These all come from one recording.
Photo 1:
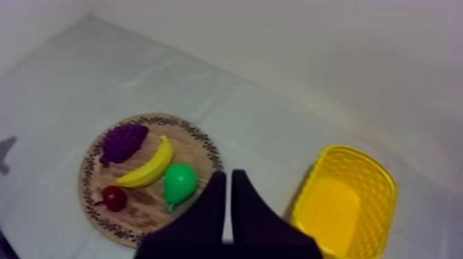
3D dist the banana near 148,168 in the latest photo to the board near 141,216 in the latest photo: 92 millimetres
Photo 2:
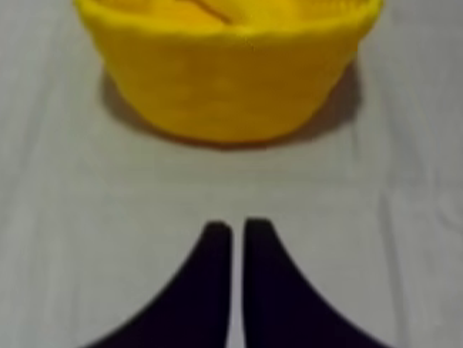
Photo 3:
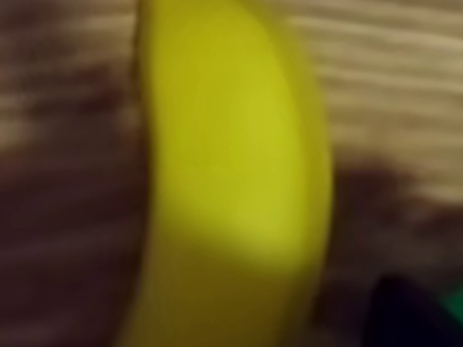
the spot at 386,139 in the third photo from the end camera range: 608 millimetres
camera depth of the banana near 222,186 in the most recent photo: 128 millimetres
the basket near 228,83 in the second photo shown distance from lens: 308 millimetres
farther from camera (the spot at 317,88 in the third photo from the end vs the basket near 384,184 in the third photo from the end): the spot at 317,88 in the third photo from the end
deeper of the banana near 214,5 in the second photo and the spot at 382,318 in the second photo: the banana near 214,5 in the second photo
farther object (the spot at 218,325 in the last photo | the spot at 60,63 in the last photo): the spot at 60,63 in the last photo
